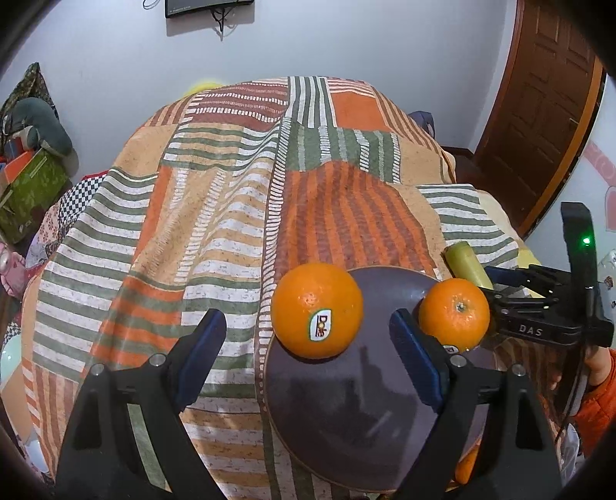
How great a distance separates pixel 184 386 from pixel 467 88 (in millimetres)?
2073

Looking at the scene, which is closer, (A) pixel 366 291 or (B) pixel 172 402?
(B) pixel 172 402

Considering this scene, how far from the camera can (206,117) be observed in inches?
13.20

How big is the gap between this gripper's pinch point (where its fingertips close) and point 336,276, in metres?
0.033

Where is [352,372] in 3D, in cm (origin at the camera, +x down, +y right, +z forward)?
(9.6, 3.3, 16.2)

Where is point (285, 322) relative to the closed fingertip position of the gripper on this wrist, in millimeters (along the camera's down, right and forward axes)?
(10, -14, 8)

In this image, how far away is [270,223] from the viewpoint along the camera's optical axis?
25.2cm

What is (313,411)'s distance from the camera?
0.138 metres

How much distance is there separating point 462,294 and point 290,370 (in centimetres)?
14.2

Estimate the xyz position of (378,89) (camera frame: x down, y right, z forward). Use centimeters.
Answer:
(-93.5, 40.7, 112.7)

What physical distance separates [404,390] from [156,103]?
1.358 metres

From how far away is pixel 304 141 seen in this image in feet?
1.168

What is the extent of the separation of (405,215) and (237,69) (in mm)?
1108

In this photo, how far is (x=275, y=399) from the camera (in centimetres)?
13.6

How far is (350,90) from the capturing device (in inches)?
18.97

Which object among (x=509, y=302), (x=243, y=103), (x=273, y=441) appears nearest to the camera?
(x=273, y=441)

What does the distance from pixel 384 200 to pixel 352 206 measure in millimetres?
47

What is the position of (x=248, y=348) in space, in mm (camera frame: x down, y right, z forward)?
(78, -46, 167)

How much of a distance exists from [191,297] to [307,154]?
260 millimetres

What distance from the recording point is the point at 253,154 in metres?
0.334

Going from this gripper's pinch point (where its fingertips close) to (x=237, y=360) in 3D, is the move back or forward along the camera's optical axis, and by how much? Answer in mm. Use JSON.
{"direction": "forward", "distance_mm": 32}

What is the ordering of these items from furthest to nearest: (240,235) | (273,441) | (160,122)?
(160,122) > (240,235) > (273,441)

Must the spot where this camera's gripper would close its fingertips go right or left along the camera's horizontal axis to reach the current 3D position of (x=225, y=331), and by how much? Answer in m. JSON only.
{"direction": "left", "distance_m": 0.042}

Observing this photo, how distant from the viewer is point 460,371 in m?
0.062

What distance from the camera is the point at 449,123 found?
1.429 meters

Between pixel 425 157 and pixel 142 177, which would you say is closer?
pixel 142 177

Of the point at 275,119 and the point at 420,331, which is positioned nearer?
the point at 420,331
